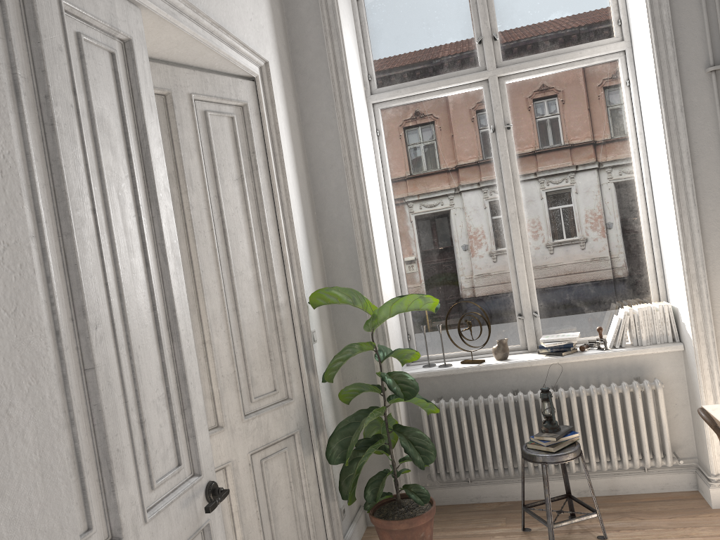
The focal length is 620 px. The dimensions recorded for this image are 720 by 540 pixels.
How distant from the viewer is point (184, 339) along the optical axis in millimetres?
2305

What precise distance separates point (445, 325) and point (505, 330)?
430 mm

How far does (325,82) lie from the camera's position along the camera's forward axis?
4.03 meters

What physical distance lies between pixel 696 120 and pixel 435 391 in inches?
90.7

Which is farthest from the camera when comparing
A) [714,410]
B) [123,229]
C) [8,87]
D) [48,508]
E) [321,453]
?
[321,453]

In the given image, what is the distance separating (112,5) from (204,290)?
1.28 meters

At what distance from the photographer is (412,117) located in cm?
443

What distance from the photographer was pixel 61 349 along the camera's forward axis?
1.69m

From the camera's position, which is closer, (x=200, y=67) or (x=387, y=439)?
(x=200, y=67)

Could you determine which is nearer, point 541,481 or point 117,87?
point 117,87

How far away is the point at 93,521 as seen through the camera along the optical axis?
1.71m

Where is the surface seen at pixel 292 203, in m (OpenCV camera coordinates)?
(-0.40, -0.42, 3.67)

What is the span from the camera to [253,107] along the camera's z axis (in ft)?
11.0

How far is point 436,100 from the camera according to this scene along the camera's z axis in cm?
438

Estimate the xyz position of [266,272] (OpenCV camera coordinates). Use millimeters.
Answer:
(-500, -16, 3324)

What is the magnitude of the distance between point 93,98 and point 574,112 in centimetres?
322

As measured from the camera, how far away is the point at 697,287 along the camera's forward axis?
3609 mm

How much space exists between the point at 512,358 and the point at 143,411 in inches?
110

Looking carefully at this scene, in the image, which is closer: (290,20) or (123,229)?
(123,229)

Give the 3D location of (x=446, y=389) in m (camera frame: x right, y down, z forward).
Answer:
(0.59, 0.78, 4.25)

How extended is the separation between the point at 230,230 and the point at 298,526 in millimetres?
1599

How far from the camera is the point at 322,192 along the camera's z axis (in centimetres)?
408

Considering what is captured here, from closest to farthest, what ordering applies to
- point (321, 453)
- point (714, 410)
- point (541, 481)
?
point (714, 410)
point (321, 453)
point (541, 481)
